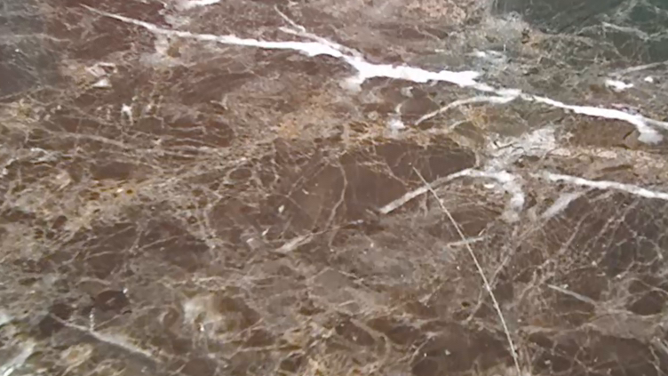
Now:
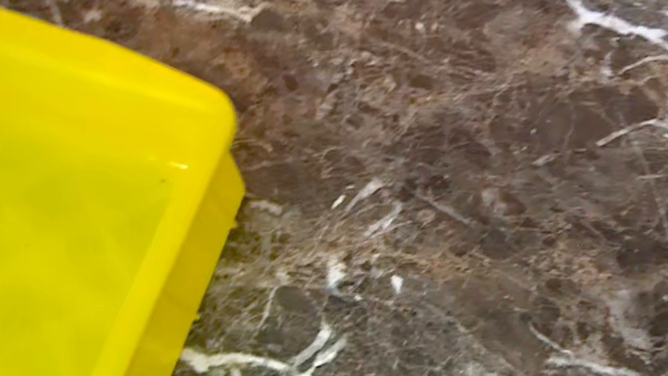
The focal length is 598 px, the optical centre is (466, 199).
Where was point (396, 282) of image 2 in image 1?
out of view
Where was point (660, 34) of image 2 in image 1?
[471, 76]
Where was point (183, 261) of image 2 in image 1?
out of view
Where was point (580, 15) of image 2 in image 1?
[360, 70]
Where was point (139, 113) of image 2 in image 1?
out of view
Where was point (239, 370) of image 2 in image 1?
out of view
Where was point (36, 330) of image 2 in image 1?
out of view
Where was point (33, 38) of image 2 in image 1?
out of view
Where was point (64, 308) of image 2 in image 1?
out of view
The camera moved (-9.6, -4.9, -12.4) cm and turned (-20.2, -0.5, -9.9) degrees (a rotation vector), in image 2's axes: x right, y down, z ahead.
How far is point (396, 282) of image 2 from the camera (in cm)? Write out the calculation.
In image 1: out of view, so can't triangulate
Depth: about 29.3 cm
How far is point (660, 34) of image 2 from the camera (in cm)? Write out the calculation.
In image 1: (471, 76)
Lens distortion: small, but non-square pixels can throw off triangulation
Depth: about 36.4 cm
